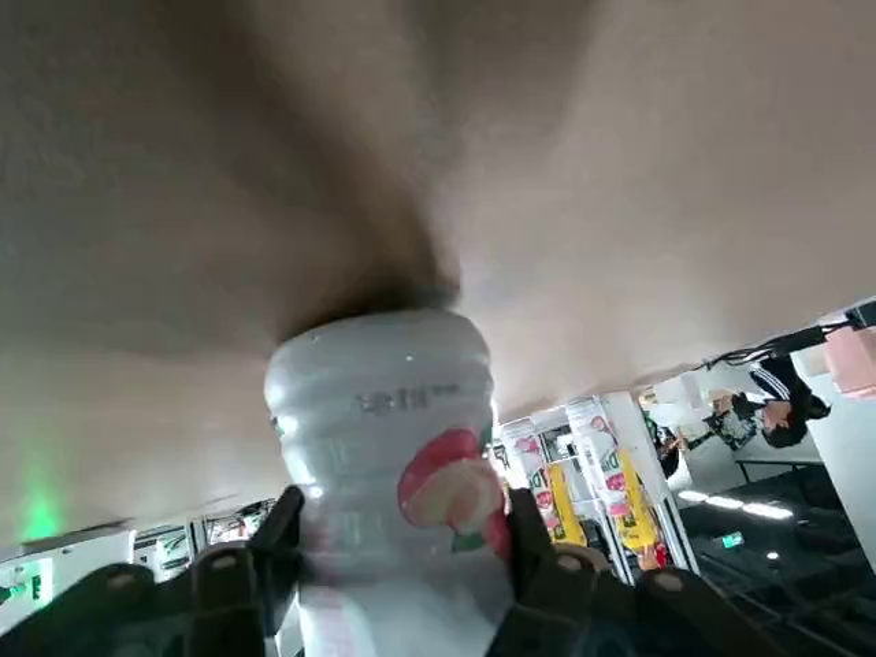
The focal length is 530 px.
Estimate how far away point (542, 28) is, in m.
0.061
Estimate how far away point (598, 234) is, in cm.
13.3
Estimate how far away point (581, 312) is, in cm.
21.8
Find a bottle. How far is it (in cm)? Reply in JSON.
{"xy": [378, 397], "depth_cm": 11.1}
